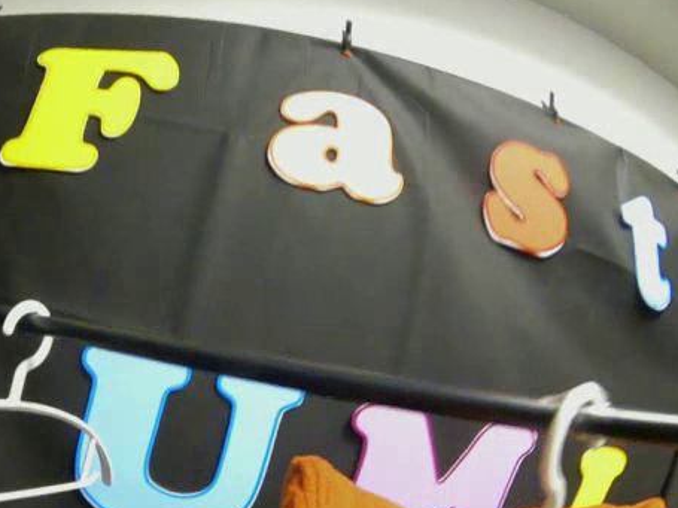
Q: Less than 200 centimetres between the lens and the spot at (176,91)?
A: Yep.
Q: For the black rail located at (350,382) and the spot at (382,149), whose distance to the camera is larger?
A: The spot at (382,149).
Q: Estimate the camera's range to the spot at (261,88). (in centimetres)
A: 83.9 centimetres.
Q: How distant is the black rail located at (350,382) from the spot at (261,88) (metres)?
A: 0.737 metres.
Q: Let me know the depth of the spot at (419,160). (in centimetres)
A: 85.4 centimetres.
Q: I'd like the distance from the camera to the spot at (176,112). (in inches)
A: 30.4 inches.
